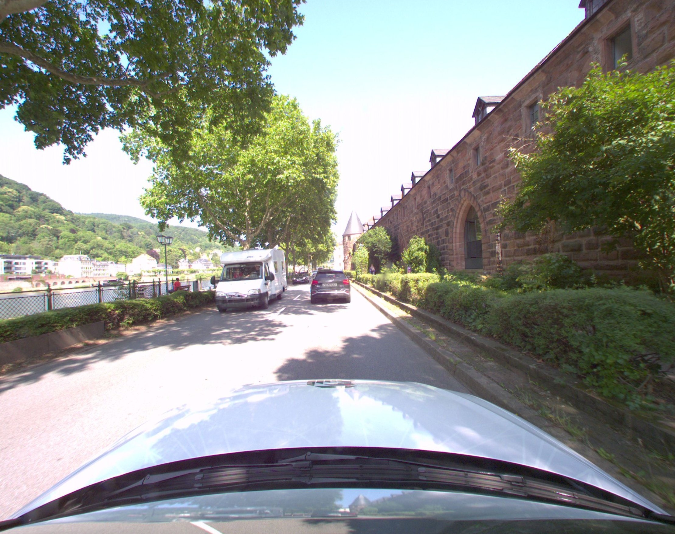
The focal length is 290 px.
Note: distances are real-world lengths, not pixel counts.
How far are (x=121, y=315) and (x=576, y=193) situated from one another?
11482 mm

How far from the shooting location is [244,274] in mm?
13395

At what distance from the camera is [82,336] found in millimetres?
6816

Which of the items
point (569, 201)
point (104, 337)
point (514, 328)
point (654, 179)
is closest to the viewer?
point (514, 328)

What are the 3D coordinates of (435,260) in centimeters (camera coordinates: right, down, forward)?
(725, -50, 2235)

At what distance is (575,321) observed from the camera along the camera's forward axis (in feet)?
9.78

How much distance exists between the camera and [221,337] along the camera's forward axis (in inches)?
274

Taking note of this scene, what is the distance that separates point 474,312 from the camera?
548 centimetres

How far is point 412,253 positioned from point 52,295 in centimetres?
2065

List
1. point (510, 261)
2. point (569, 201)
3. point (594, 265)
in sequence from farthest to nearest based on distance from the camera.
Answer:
point (510, 261) > point (594, 265) > point (569, 201)

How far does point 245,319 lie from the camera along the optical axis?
9492 mm

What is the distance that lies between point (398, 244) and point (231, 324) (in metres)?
30.0

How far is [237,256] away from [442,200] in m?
16.6

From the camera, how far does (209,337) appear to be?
6920 millimetres

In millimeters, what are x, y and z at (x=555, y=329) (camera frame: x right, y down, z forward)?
(2241, 641, 3134)

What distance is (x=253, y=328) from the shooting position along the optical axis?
25.5 feet

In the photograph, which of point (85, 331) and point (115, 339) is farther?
point (115, 339)

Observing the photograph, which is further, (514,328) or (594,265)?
(594,265)

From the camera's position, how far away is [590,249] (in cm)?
1042

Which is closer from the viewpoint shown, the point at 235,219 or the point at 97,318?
the point at 97,318

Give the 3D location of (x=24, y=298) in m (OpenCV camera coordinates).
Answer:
(-10.38, 1.01, 9.35)

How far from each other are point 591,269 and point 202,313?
1335 centimetres

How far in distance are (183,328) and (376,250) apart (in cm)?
3018
